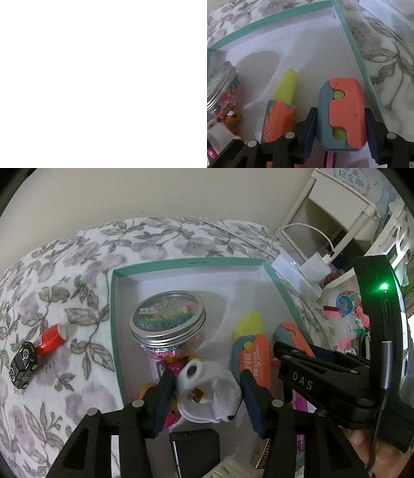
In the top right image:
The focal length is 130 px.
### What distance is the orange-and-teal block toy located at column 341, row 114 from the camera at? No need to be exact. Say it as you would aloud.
Ten centimetres

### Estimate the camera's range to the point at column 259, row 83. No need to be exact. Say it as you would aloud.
Sixteen centimetres

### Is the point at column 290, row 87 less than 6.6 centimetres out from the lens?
No

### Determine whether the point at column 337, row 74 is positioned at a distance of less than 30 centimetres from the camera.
Yes

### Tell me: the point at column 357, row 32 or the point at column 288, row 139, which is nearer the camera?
The point at column 288, row 139

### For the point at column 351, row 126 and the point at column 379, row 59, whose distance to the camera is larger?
The point at column 379, row 59

